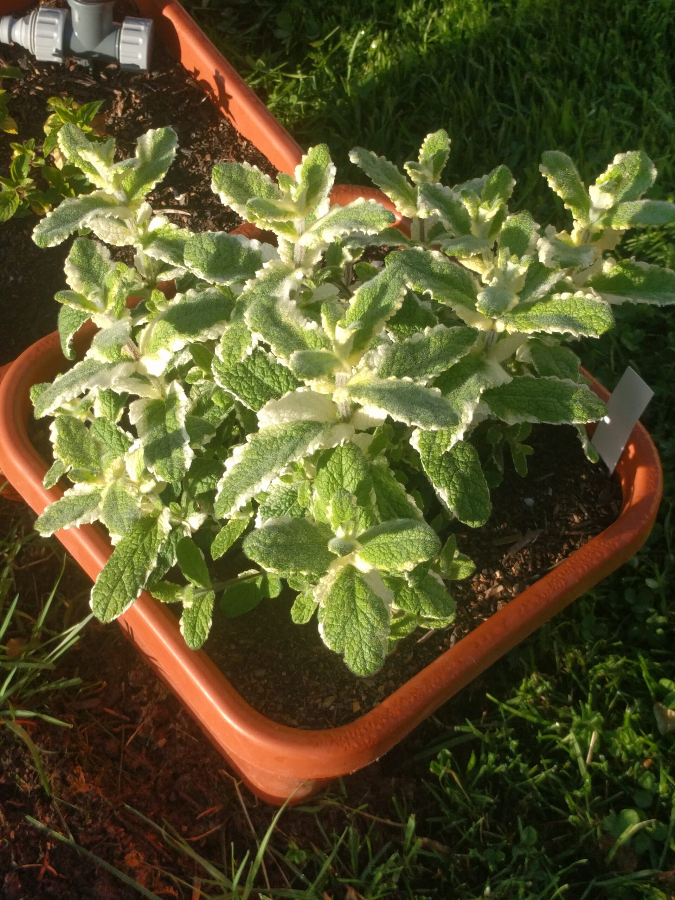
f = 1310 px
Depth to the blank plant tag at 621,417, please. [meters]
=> 0.601 meters
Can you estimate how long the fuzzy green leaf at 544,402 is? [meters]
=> 0.049 meters
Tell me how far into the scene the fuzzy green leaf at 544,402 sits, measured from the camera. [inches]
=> 20.3 inches
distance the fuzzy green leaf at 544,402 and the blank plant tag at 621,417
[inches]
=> 3.9 inches
